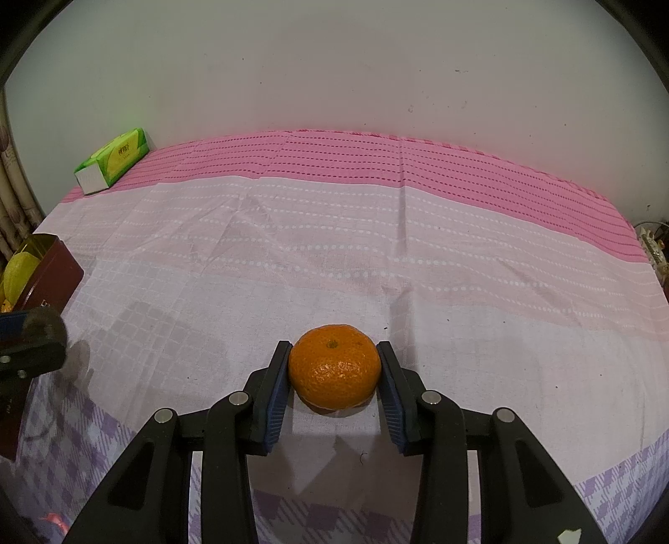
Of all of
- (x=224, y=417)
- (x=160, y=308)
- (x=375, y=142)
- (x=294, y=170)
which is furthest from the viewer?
(x=375, y=142)

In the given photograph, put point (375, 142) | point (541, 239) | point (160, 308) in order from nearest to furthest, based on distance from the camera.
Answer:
point (160, 308), point (541, 239), point (375, 142)

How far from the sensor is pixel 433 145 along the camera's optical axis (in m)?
0.29

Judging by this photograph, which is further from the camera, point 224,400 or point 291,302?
point 291,302

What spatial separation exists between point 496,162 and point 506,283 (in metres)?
0.23

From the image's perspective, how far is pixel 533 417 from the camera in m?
0.10

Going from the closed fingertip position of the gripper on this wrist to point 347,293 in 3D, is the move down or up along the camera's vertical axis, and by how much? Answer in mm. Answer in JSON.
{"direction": "up", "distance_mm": 32}

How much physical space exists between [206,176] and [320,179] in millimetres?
138

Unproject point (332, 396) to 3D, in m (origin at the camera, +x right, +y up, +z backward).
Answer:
(0.000, -0.040, -0.088)

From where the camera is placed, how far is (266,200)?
0.21 meters

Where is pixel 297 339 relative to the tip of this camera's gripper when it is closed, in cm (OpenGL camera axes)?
(-2.0, 0.8, -0.2)

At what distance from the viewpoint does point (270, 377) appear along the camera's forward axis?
8.7cm

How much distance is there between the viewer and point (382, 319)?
0.455 ft

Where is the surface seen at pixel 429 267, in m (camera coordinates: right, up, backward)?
(0.064, 0.012, -0.162)

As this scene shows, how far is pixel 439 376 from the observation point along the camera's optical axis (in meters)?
0.11

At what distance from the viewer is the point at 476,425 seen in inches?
2.51

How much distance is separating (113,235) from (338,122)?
32.0cm

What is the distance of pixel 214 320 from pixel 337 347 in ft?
0.27

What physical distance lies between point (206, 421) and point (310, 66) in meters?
0.38

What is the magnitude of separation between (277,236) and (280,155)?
5.96 inches

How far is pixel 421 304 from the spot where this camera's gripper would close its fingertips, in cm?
5.5

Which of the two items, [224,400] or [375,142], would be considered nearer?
[224,400]

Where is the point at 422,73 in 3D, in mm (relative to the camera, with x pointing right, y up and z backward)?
(116, 274, -236)

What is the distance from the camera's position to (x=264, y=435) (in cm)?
6.4

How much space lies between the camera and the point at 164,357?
4.78 inches

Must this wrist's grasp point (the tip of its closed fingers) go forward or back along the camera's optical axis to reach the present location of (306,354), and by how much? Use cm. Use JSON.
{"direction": "back", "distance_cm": 3.4}

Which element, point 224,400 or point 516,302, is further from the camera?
point 516,302
